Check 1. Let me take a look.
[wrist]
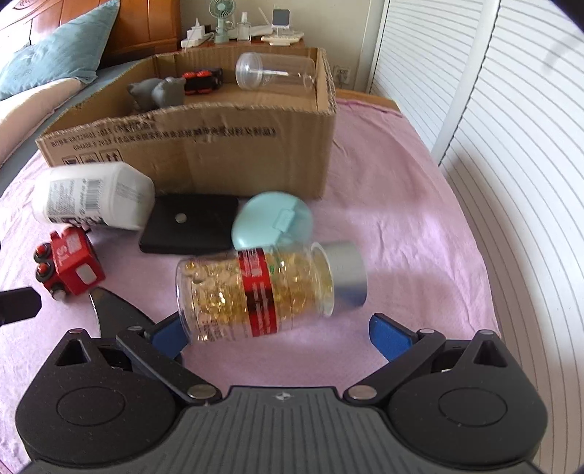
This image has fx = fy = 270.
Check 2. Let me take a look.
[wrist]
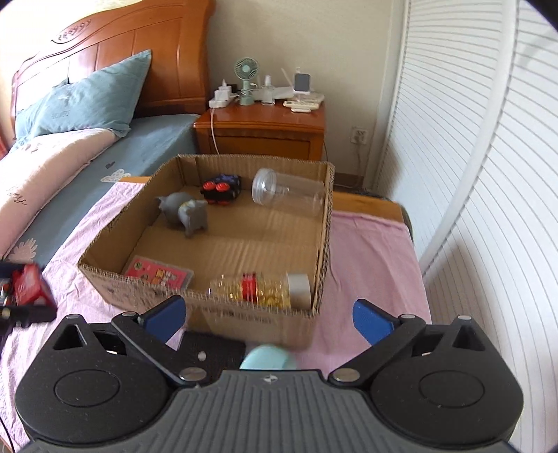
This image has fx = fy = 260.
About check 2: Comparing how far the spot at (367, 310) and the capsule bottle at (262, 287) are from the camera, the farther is the capsule bottle at (262, 287).
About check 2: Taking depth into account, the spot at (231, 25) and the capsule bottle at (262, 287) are 120 cm apart.
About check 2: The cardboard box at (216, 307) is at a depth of 20 cm.
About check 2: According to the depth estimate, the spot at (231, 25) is 86 cm from the camera.
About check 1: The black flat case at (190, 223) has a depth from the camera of 18 cm.
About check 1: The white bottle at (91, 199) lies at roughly 13 cm from the camera.
